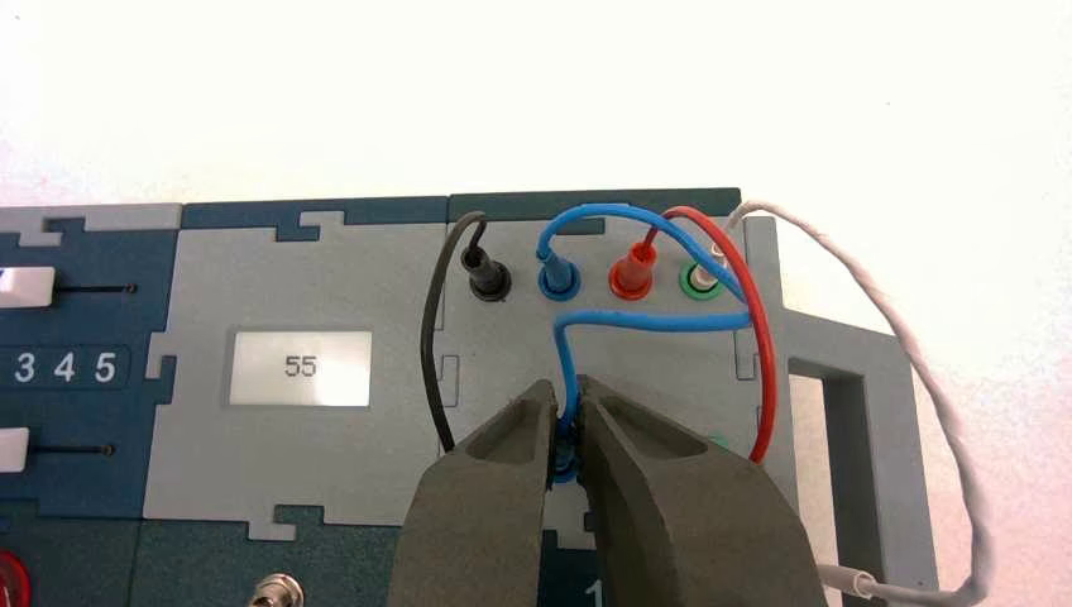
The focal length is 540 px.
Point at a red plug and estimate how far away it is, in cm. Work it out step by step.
Location: (631, 271)
Edges: (614, 263), (652, 278)
Span in pixels = sqrt((652 - 614)^2 + (278 - 263)^2) = 41 px
Physical span: about 1.3 cm
Depth = focal length * physical span / span in pixels = 540 * 1.3 / 41 = 17.1 cm
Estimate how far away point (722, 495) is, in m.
0.076
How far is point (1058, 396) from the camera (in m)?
0.239
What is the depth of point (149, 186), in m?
0.298
